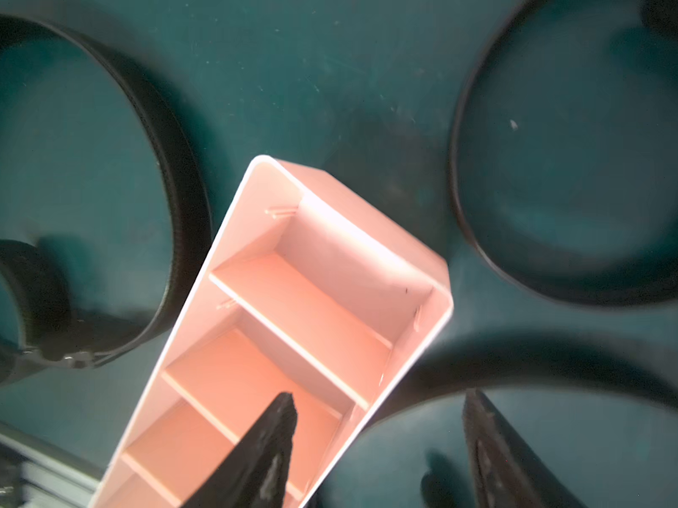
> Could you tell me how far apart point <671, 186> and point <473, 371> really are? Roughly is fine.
approx 16 cm
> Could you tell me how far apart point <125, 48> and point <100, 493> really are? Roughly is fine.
approx 33 cm
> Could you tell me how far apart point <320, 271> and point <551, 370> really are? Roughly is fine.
approx 17 cm
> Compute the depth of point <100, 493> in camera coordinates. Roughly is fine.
Approximately 23 cm.
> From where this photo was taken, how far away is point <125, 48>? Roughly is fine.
It's 25 cm away.
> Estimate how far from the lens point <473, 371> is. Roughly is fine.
20 cm from the camera.
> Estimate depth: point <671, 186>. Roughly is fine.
Close to 14 cm.
